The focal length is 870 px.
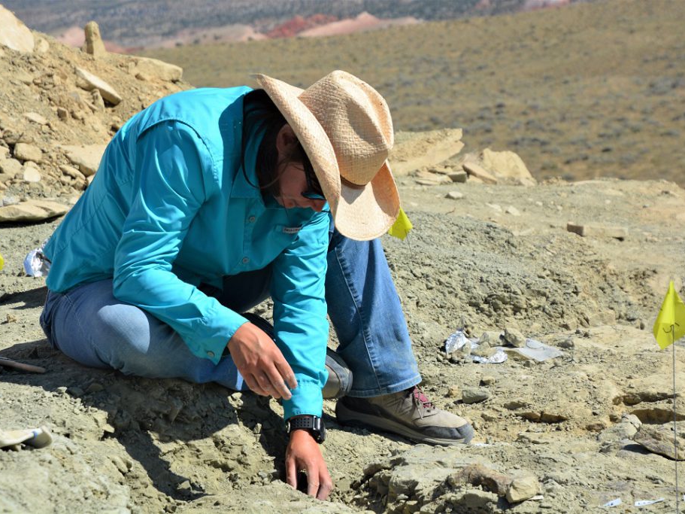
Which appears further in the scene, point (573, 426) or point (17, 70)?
point (17, 70)

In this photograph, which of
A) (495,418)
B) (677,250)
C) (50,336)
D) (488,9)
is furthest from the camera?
(488,9)

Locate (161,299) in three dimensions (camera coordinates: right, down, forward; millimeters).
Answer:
(-499, 116, 2376)

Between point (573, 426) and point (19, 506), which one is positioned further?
point (573, 426)

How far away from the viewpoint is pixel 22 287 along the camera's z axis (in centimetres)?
439

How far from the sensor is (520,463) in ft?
8.87

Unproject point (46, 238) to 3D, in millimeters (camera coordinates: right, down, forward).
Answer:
(-1763, -112, 5130)

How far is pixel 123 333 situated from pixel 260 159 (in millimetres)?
628

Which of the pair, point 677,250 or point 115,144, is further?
point 677,250

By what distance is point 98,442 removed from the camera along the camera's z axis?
245 centimetres

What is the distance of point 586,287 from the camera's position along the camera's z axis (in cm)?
516

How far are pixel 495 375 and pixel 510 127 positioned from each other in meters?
15.2

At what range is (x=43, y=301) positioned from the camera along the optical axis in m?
4.10

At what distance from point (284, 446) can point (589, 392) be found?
1.29 m

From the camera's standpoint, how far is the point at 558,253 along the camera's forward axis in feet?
18.4

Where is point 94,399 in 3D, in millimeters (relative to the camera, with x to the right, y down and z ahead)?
(-742, 425, 2581)

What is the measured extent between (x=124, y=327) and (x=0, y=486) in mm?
565

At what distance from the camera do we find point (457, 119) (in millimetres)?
19377

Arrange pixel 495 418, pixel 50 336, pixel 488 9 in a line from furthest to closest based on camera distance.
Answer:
pixel 488 9 → pixel 495 418 → pixel 50 336

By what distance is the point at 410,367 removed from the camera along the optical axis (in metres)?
3.10

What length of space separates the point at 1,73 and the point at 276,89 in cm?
529

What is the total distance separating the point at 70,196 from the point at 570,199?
4.31 m

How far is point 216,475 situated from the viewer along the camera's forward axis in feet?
8.77
